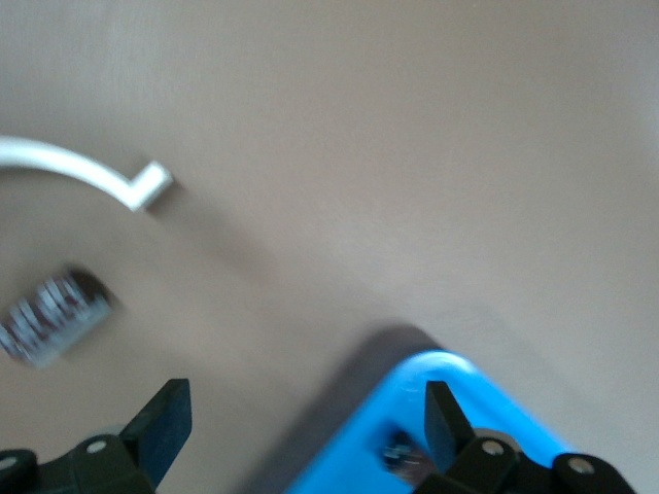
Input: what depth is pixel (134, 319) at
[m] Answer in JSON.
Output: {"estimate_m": 0.237}
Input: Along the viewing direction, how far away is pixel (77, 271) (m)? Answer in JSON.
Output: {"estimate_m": 0.225}
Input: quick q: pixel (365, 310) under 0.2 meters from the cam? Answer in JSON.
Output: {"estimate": false}
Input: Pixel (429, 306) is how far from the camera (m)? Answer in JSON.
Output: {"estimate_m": 0.284}
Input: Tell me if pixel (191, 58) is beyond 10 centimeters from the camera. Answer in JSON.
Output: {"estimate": true}
